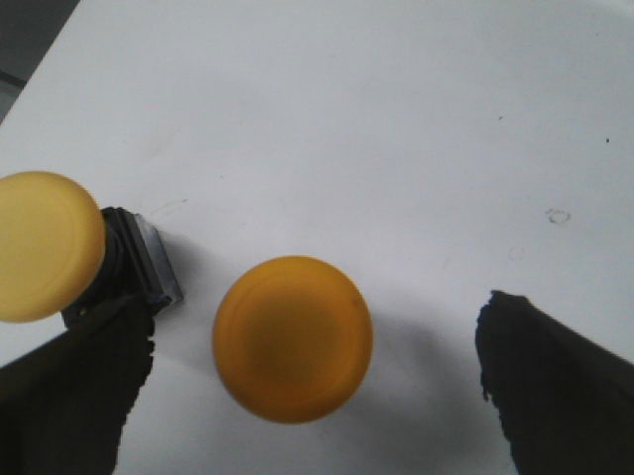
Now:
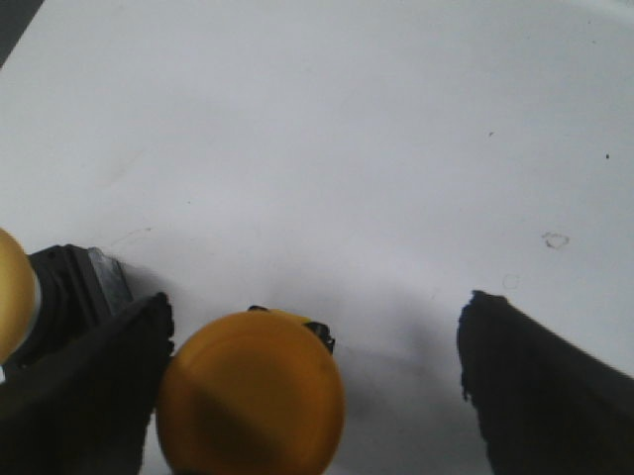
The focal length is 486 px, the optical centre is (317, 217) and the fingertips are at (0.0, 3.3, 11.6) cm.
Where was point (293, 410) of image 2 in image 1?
[329, 337]
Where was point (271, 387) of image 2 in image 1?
[310, 318]
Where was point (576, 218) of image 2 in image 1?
[577, 196]
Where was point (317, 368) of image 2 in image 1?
[350, 303]
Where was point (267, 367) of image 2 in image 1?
[306, 301]
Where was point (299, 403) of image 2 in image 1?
[335, 331]
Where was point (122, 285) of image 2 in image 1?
[161, 250]
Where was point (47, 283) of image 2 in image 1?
[109, 237]
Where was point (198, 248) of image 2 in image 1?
[229, 219]
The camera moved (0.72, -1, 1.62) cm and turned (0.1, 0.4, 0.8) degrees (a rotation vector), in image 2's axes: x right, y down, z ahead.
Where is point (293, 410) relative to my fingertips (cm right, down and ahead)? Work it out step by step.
Match in image 1: (329, 337)
Lens distortion: small
Without the rotation = (329, 337) rotated by (-0.1, -0.4, -0.8) degrees = (327, 338)
Parallax in y = 338 - 410 = -72 px
Pixels from centre = 338 - 217 = 121 px
Depth = (focal length * move down - pixels from centre * move ahead) / parallax = (486 * (-1) - 121 * 1.62) / (-72) = (-486 - 196.02) / (-72) = -682.02 / (-72) = 9.5 cm
Right of the camera = (x - centre x) * depth / focal length = (293 - 317) * 9.5 / 486 = -0.5 cm
Down from the camera = (y - centre y) * depth / focal length = (410 - 217) * 9.5 / 486 = 3.8 cm
Offset = (right, down, depth) - fingertips = (-0.5, 3.8, 9.5) - (0.0, 3.3, 11.6) = (-0.5, 0.5, -2.1) cm
Would the fingertips close on that exact spot? yes
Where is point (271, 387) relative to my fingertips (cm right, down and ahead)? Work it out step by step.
Match in image 1: (310, 318)
Lens distortion: small
Without the rotation = (310, 318) rotated by (-0.1, -0.4, -0.8) degrees = (308, 319)
Parallax in y = 319 - 387 = -68 px
Pixels from centre = 319 - 217 = 102 px
Depth = (focal length * move down - pixels from centre * move ahead) / parallax = (486 * (-1) - 102 * 1.62) / (-68) = (-486 - 165.24) / (-68) = -651.24 / (-68) = 9.6 cm
Right of the camera = (x - centre x) * depth / focal length = (271 - 317) * 9.6 / 486 = -0.9 cm
Down from the camera = (y - centre y) * depth / focal length = (387 - 217) * 9.6 / 486 = 3.4 cm
Offset = (right, down, depth) - fingertips = (-0.9, 3.4, 9.6) - (0.0, 3.3, 11.6) = (-0.9, 0.1, -2.0) cm
Would the fingertips close on that exact spot? yes
